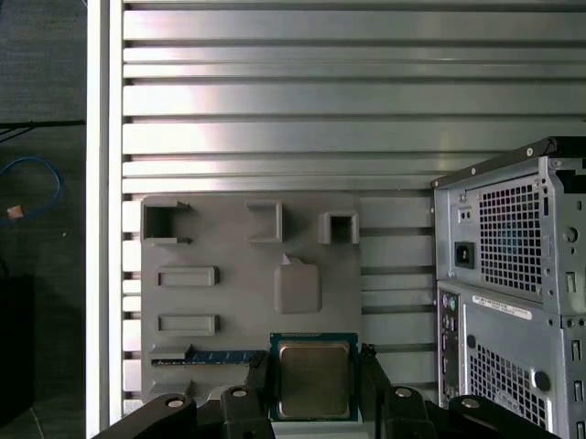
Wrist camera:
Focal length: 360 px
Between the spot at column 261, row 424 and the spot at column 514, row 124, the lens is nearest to the spot at column 261, row 424.
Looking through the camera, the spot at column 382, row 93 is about 14.9 inches away.
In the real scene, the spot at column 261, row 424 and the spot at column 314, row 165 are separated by 12.0 inches, point to point.
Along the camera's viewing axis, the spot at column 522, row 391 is 9.3 inches out.
